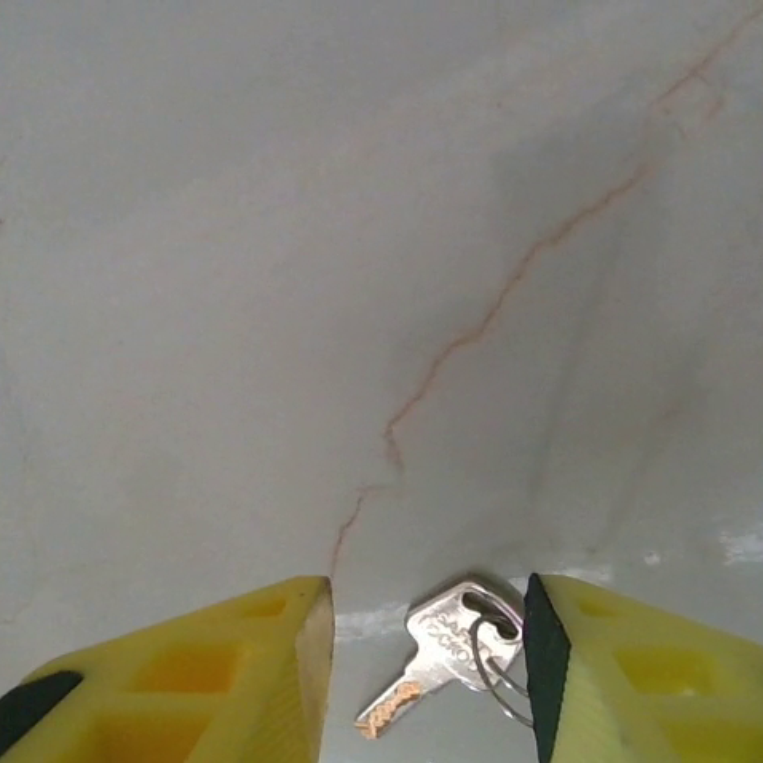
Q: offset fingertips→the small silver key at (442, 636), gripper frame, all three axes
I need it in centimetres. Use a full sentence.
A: Expressed in the hand's own frame, the displacement to the small silver key at (442, 636) is 0.3 cm to the right, 3.6 cm down and 2.6 cm forward.
